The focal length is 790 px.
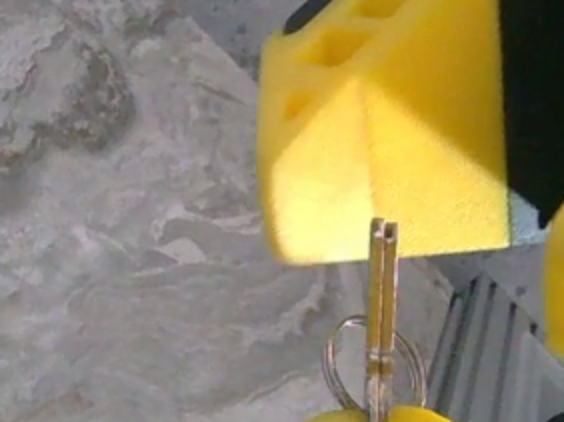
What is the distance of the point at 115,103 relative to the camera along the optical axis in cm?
55.5

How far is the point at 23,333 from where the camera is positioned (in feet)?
1.322

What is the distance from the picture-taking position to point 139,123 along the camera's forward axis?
0.558 meters

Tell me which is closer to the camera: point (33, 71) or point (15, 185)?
point (15, 185)

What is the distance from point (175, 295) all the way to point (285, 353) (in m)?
0.087

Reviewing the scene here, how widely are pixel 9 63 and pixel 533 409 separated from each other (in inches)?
20.07

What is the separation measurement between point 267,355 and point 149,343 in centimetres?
8.8

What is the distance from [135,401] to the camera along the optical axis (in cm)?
42.3

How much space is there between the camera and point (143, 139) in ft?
1.809

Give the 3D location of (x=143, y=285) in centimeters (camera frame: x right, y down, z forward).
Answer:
(-8.1, 4.3, 47.4)

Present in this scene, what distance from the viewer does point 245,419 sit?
18.29 inches

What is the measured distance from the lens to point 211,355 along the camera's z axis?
18.79 inches

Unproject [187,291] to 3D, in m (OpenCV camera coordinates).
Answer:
(-0.058, 0.049, 0.495)

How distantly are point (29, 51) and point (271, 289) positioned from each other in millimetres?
226

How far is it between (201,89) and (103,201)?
0.179 meters

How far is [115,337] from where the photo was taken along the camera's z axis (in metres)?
0.437

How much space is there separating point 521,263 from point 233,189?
0.309m

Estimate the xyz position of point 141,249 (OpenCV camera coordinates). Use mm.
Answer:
(-85, 23, 489)

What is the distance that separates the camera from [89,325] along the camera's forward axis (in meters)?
0.432
